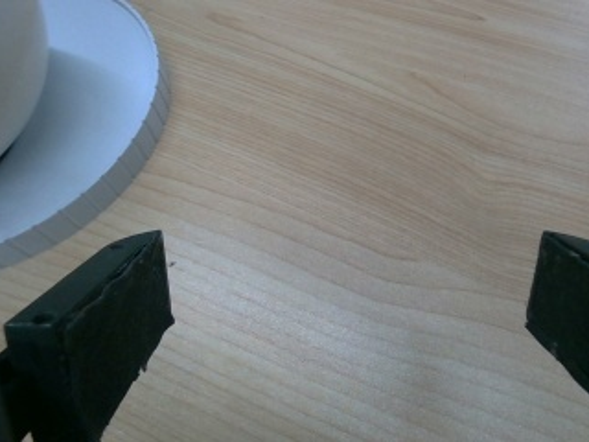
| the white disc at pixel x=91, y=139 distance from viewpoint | 0.170 metres |
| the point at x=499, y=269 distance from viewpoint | 0.152 metres |
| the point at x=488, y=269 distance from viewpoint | 0.152 metres |
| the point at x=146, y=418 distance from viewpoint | 0.134 metres |
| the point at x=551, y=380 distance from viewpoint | 0.134 metres |
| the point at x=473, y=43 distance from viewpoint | 0.208 metres |
